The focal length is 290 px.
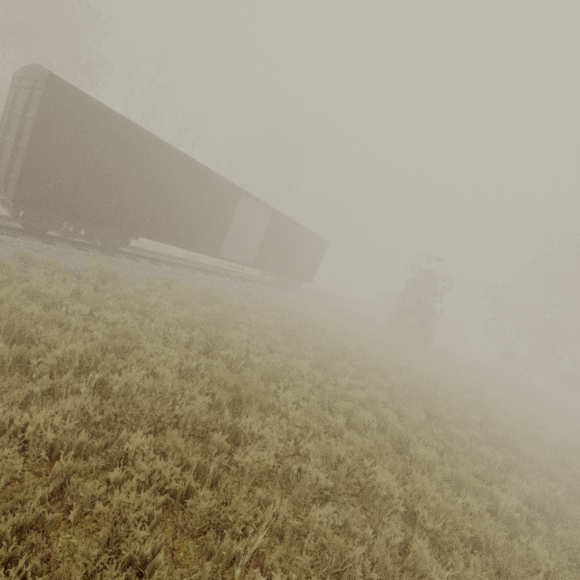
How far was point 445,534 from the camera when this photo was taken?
4.47 metres

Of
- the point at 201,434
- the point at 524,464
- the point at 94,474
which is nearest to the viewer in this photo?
the point at 94,474

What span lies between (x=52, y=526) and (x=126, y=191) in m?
10.1

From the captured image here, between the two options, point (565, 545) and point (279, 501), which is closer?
point (279, 501)

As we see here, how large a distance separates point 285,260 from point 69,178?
12.7m

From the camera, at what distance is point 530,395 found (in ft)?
73.3

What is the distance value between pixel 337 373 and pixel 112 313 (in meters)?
7.15

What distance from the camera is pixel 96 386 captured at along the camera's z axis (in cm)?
497

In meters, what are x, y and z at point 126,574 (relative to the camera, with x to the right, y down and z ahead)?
(-1.58, 2.74, 2.79)

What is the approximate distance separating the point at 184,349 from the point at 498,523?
301 inches

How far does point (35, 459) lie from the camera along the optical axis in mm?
3387

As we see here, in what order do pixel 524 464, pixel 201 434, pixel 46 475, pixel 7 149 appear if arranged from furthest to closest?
pixel 7 149
pixel 524 464
pixel 201 434
pixel 46 475

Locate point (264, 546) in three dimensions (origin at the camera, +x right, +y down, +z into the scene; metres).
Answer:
(-0.30, 3.01, 3.39)

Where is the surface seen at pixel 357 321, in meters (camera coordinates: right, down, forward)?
(5.51, 2.55, 23.67)

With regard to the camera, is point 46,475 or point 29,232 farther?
point 29,232

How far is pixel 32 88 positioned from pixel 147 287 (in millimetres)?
6475

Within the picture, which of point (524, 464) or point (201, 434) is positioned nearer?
point (201, 434)

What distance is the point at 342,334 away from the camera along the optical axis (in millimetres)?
16172

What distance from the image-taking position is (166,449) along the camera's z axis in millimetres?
4133

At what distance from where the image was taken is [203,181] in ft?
41.2

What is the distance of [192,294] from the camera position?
1209 cm
